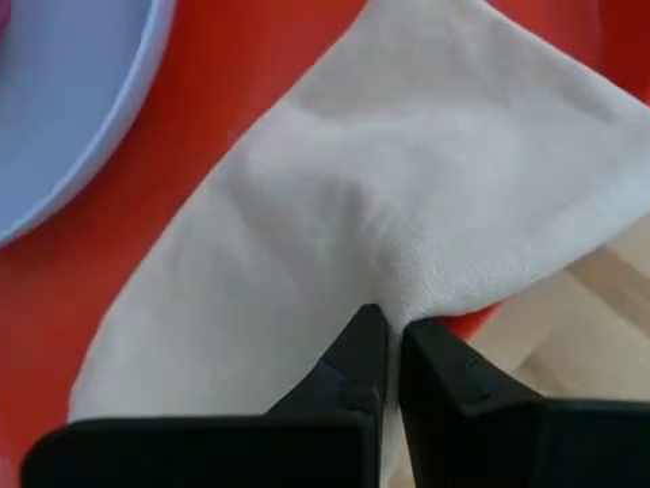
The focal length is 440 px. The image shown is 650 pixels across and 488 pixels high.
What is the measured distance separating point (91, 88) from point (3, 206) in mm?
63

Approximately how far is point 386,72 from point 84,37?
0.453 feet

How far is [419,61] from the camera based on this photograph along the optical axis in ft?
0.49

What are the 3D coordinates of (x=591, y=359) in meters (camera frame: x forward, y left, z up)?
(0.153, -0.096, -0.042)

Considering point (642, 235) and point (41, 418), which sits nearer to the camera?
point (642, 235)

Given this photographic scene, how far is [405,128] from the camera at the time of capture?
0.463ft

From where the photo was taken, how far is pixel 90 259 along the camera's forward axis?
0.668 ft

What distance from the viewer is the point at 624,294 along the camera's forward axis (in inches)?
5.95

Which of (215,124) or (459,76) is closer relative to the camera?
(459,76)

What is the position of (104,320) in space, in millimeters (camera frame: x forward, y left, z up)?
(175, 85, -30)

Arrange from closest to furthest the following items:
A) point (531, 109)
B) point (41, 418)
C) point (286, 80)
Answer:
point (531, 109) < point (286, 80) < point (41, 418)

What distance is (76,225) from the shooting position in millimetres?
206

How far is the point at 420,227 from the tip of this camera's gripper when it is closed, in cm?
2.5

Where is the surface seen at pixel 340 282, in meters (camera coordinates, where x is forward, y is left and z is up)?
(0.130, -0.005, -0.011)

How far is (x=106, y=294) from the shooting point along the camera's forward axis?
201mm

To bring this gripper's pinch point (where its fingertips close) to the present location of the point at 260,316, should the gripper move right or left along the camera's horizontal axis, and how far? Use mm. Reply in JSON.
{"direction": "left", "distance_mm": 37}

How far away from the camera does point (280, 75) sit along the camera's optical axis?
0.18 m

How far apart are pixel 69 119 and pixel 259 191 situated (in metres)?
0.11

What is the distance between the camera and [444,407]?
0.203 ft

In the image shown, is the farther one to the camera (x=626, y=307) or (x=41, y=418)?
(x=41, y=418)

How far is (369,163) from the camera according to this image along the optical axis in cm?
13.3

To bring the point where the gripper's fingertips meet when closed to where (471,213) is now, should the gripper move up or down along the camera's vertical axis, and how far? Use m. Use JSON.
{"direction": "up", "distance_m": 0.027}

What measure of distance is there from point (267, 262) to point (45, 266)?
0.414 feet

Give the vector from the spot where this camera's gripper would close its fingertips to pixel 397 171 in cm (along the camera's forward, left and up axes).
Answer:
(2.0, -0.5, 4.0)

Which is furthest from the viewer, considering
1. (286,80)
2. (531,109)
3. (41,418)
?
(41,418)

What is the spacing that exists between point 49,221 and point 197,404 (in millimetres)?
117

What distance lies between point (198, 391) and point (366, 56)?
134mm
